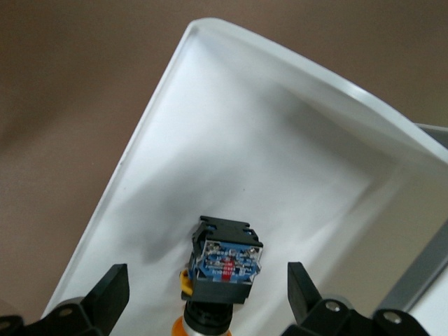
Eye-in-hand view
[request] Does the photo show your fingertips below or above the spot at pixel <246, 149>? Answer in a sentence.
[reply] In the photo, the fingertips are below the spot at pixel <246, 149>.
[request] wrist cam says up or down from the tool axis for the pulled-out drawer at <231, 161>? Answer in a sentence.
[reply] To face the pulled-out drawer at <231, 161> head-on, the arm should shift in its camera frame up.
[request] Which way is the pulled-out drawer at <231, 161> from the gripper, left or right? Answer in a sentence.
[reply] In this image, the pulled-out drawer at <231, 161> sits on the gripper's right.
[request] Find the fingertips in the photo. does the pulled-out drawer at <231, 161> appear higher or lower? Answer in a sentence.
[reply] In the photo, the pulled-out drawer at <231, 161> appears higher than the fingertips.
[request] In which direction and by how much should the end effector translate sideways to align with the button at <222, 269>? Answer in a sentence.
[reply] The left-right offset of the button at <222, 269> with respect to the end effector is 0.9 cm right.
